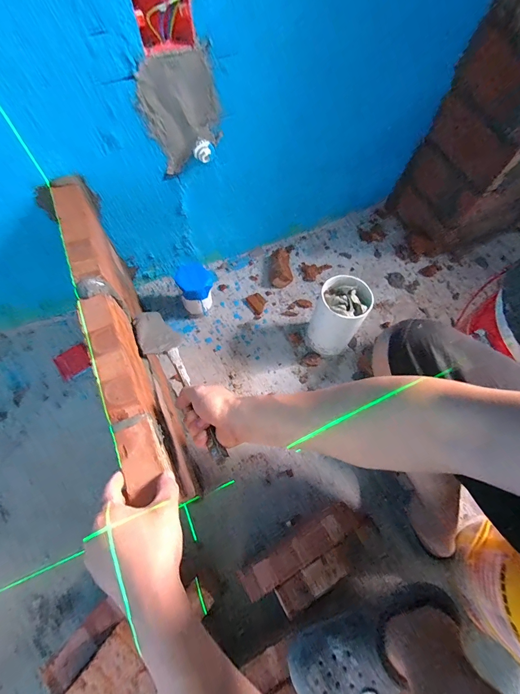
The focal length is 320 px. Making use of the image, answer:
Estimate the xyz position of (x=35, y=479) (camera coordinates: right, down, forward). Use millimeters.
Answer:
(-471, 277, 662)

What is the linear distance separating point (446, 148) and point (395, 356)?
732 millimetres

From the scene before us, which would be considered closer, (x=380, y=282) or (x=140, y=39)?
(x=140, y=39)

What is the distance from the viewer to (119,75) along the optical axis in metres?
0.461

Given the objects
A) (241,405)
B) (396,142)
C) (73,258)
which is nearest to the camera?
(241,405)

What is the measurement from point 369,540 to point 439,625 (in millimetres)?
147

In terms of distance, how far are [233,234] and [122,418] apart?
2.104 ft

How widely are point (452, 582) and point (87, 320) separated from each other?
79.1cm

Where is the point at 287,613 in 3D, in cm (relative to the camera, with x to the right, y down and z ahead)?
(4.6, 43.9, 52.1)

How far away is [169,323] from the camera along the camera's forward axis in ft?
2.741

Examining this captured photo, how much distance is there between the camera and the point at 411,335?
1.334ft

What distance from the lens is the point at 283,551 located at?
21.78 inches

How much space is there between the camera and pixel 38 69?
43.0 centimetres

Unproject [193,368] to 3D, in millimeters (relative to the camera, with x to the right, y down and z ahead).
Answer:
(-167, 54, 796)

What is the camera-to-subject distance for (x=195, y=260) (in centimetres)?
86.1

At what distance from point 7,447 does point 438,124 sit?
1.271m

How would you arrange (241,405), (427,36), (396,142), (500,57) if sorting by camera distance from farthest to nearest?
(396,142), (427,36), (500,57), (241,405)

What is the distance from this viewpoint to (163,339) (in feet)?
1.834

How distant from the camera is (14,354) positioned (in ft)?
2.552

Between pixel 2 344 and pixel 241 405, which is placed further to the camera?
pixel 2 344

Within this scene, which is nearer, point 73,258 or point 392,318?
point 73,258

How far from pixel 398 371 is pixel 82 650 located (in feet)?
2.132

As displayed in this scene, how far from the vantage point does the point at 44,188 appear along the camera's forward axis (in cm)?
54.3
